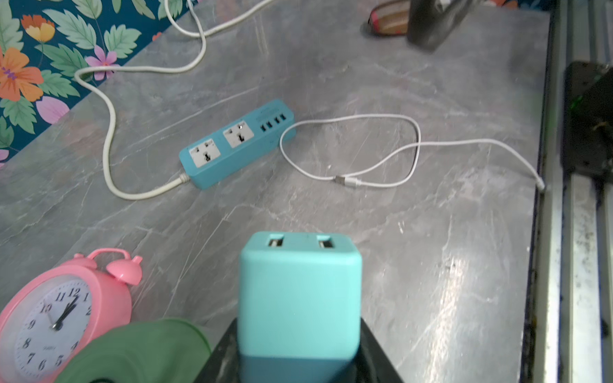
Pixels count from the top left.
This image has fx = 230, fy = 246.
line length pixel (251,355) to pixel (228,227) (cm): 22.5
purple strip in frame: N
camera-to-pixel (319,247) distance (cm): 7.7
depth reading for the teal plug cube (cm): 7.0
